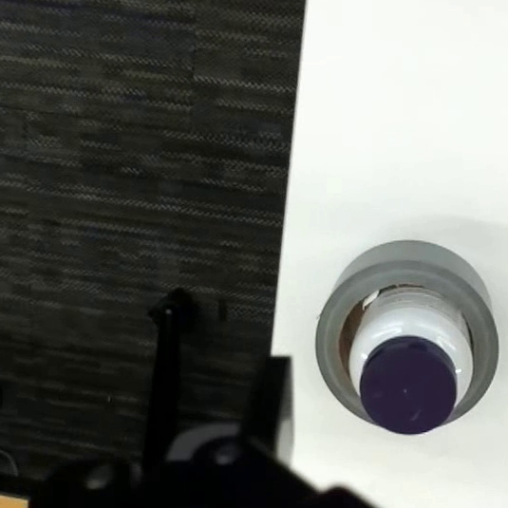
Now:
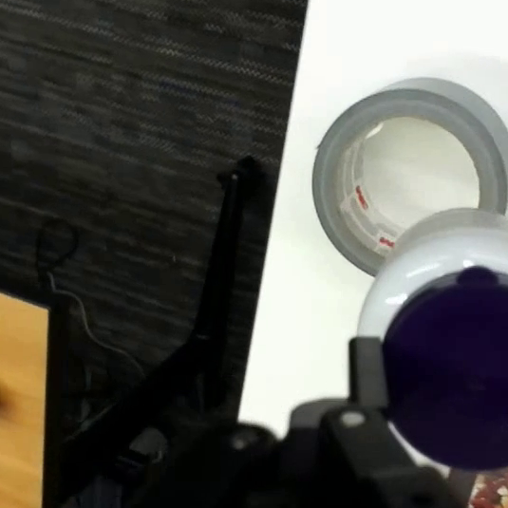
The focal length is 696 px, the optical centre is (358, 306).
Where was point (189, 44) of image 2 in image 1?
[106, 188]
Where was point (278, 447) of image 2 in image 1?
on the gripper
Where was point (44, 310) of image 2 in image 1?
[22, 501]
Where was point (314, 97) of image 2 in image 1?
[298, 277]
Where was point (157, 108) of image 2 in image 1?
[78, 252]
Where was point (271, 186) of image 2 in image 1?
[203, 314]
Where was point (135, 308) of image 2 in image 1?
[71, 453]
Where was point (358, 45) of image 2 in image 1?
[335, 229]
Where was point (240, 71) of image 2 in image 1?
[161, 209]
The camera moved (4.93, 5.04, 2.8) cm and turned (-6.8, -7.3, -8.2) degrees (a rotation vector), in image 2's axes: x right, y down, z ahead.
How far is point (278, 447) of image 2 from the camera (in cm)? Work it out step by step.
In image 1: it moves with the camera, so can't triangulate
Estimated depth ≈ 12.0 cm
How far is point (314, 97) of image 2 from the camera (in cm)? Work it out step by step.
In image 1: (298, 277)
Lens distortion: small
Without the rotation = (298, 277) rotated by (6.8, 7.3, 8.2) degrees = (397, 192)
Parallax in y = 192 − 97 = 95 px
Pixels from centre = 192 − 306 = -114 px
Depth = (focal length × move down − pixels from centre × move ahead) ÷ parallax = (696 × 5.04 − (-114) × 2.8) ÷ 95 = (3507.84 − (-319.2)) ÷ 95 = 3827.04 ÷ 95 = 40.3 cm
